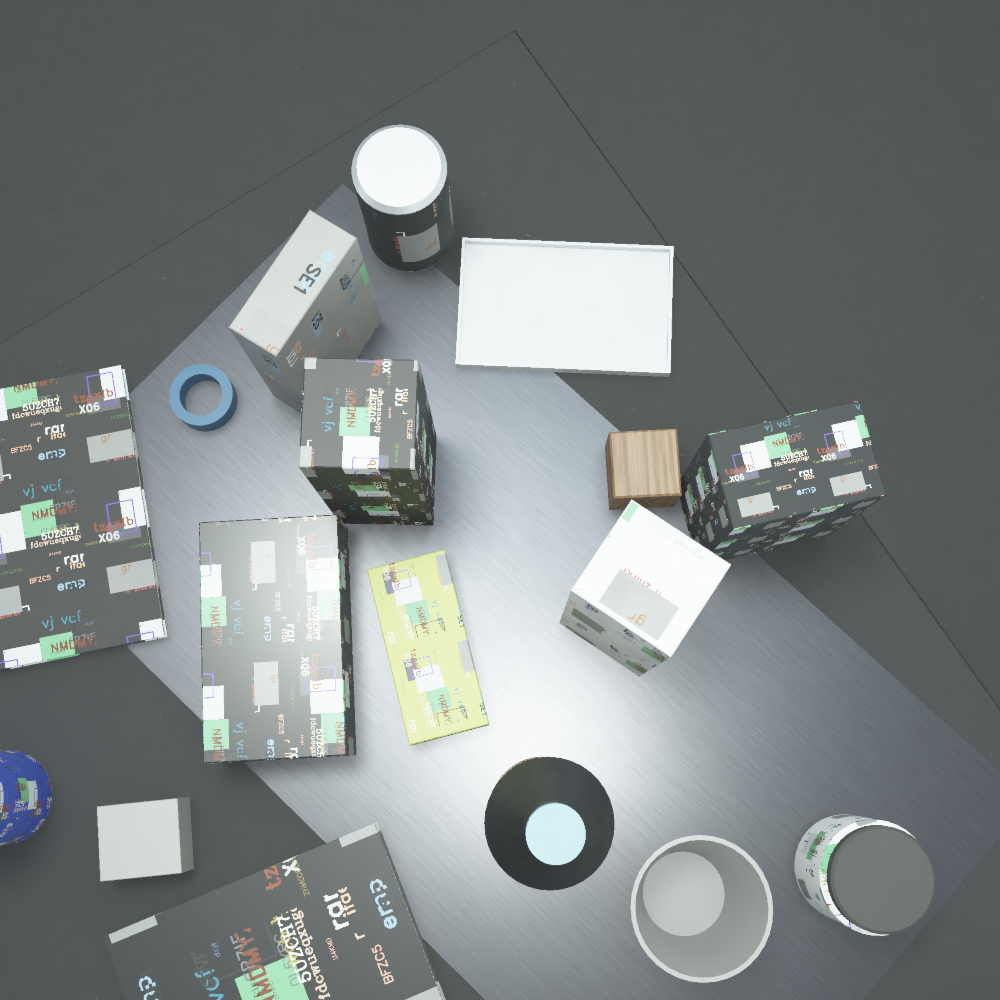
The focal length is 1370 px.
What's the depth to the surface at (108, 643)? A rough figure will do. Reply in plain English. 39 inches from the camera.
What's the straight distance from the box at (276, 639) over to the surface at (108, 643)? A rough figure will do. Reply in plain English. The distance is about 6 inches.
Which is at less depth: the surface at (990, 100) or the box at (276, 639)? Reply in plain English. the box at (276, 639)
What's the distance to the tray at (565, 307) from the camera position? A rough figure will do. Reply in plain English. The tray at (565, 307) sits about 41 inches away.
